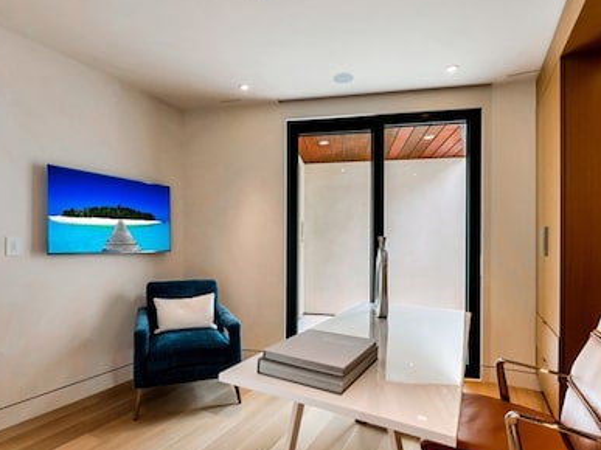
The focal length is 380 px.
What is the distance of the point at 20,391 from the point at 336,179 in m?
3.01

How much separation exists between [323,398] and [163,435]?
171 cm

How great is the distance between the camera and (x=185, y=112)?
12.9ft

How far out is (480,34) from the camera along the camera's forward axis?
253cm

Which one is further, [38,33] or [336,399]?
[38,33]

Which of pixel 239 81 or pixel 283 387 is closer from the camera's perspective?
pixel 283 387

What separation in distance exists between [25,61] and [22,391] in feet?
7.08

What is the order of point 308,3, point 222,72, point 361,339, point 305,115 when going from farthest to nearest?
point 305,115, point 222,72, point 308,3, point 361,339

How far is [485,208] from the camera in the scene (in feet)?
10.9

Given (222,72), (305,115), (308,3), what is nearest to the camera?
(308,3)

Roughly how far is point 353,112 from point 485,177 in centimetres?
127

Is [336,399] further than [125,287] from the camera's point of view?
No

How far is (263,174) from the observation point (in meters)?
3.72

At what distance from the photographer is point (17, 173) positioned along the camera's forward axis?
2.39m

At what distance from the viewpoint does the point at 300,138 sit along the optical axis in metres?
3.80

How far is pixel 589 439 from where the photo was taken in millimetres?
1187

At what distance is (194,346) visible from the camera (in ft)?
8.50

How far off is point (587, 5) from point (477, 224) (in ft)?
5.95

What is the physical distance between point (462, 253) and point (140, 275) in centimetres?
287

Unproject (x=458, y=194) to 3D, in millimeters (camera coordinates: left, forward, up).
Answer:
(-1396, 3505, 255)

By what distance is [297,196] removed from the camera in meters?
3.73

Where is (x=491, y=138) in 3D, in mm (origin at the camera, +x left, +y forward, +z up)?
(-1579, 3326, 704)

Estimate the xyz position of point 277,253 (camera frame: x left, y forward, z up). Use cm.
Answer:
(24, 365, -29)
